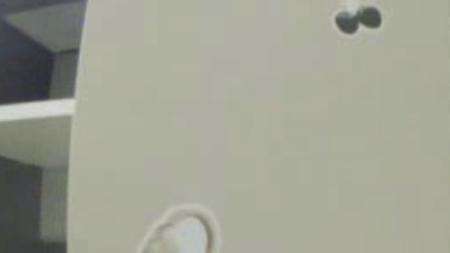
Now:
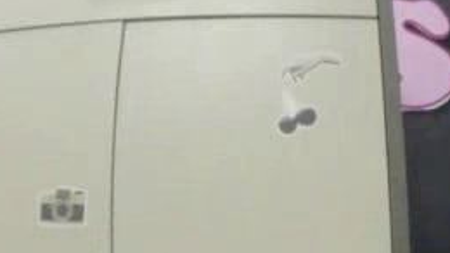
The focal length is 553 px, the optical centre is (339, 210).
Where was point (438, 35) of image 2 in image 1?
out of view
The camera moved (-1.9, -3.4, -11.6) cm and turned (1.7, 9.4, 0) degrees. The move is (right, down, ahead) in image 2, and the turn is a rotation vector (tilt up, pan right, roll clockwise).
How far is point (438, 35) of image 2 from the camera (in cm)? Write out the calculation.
Same point in image 1: out of view, so can't triangulate
Depth by eye ~ 92.7 cm
